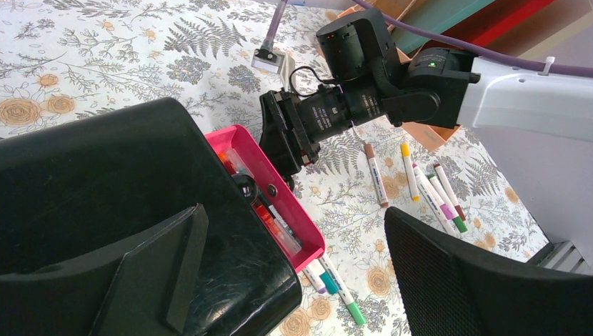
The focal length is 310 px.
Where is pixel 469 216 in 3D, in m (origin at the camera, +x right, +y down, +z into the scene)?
(0.342, 0.097, 0.602)

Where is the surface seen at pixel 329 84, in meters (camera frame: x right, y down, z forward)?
(0.041, -0.105, 0.384)

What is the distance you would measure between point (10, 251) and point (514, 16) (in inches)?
27.04

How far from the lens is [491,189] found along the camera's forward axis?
2.233ft

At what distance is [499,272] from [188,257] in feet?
0.35

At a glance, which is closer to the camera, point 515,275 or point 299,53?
point 515,275

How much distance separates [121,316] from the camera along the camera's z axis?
78 mm

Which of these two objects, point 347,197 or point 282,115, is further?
point 347,197

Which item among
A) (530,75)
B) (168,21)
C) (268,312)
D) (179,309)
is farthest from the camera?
(168,21)

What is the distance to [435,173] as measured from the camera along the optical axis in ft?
2.04

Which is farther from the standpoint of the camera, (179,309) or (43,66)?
(43,66)

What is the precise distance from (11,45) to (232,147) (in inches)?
12.40

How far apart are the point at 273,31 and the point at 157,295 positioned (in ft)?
1.11

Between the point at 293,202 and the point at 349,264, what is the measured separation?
170mm

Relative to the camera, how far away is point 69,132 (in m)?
0.20

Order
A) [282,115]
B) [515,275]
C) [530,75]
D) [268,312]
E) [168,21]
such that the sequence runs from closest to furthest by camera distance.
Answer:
[515,275], [268,312], [530,75], [282,115], [168,21]

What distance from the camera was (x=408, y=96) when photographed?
12.13 inches

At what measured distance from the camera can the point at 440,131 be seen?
652 millimetres

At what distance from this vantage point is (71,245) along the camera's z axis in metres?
0.17

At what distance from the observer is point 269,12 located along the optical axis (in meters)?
0.65

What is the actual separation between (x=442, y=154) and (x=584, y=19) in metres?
0.30

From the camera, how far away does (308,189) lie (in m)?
0.47

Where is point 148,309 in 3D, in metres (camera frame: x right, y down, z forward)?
(-0.044, 0.043, 0.091)
